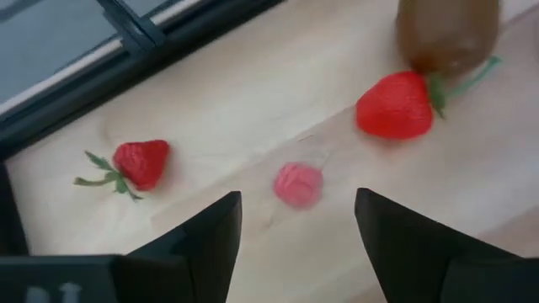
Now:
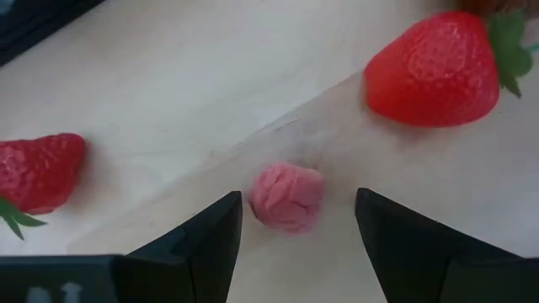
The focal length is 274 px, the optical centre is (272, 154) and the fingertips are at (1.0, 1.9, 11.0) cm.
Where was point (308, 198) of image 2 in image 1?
[312, 181]
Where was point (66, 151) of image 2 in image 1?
[159, 151]
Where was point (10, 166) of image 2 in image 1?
[135, 156]
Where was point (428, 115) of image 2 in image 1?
[392, 131]
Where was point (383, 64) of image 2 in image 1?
[367, 100]
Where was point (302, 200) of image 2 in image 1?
[308, 182]
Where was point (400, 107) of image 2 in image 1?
[376, 126]
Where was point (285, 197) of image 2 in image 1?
[297, 179]
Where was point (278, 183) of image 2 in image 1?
[292, 171]
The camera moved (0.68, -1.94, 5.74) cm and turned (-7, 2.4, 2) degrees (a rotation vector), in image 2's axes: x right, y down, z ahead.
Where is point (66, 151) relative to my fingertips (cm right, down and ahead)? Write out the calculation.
Same point in image 1: (159, 151)
Lens distortion: small
With the camera's turn undone = (159, 151) rotated by (7, -2.4, -2) degrees = (144, 121)
Disparity in x = 144 − 66 = 78 px
Pixels from centre = 144 − 272 = -128 px
Depth = (focal length × move right − pixels from centre × move ahead) ÷ disparity = (274 × 0.68 − (-128) × 5.74) ÷ 78 = (186.32 − (-734.72)) ÷ 78 = 921.04 ÷ 78 = 11.8 cm
Right of the camera = (x − centre x) × depth ÷ focal length = (66 − 272) × 11.8 ÷ 274 = -8.9 cm
Down from the camera = (y − centre y) × depth ÷ focal length = (151 − 154) × 11.8 ÷ 274 = -0.1 cm
From the fingertips = (right, down, depth) − fingertips = (-8.9, -0.1, 11.8) − (1.0, 1.9, 11.0) = (-9.9, -2.0, 0.8) cm
Between the fingers? no
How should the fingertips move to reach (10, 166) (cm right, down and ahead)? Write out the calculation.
Same point in image 1: (135, 156)
Lens distortion: small
With the camera's turn undone = (135, 156) rotated by (7, -2.4, -2) degrees = (119, 127)
Disparity in x = 119 − 10 = 109 px
Pixels from centre = 119 − 272 = -153 px
Depth = (focal length × move right − pixels from centre × move ahead) ÷ disparity = (274 × 0.68 − (-153) × 5.74) ÷ 109 = (186.32 − (-878.22)) ÷ 109 = 1064.54 ÷ 109 = 9.8 cm
Right of the camera = (x − centre x) × depth ÷ focal length = (10 − 272) × 9.8 ÷ 274 = -9.4 cm
Down from the camera = (y − centre y) × depth ÷ focal length = (166 − 154) × 9.8 ÷ 274 = 0.4 cm
From the fingertips = (right, down, depth) − fingertips = (-9.4, 0.4, 9.8) − (1.0, 1.9, 11.0) = (-10.4, -1.5, -1.2) cm
Between the fingers? no
